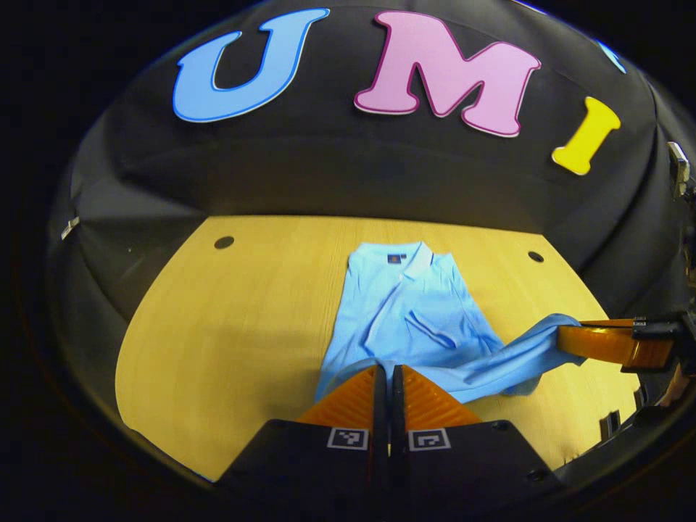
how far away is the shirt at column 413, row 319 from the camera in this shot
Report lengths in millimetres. 343 millimetres
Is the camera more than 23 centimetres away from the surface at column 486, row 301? yes
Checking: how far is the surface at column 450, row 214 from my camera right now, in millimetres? 551 millimetres
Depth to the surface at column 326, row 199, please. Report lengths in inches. 21.2 inches
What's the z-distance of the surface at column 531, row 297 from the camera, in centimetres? 37.3 centimetres
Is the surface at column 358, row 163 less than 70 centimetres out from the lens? yes
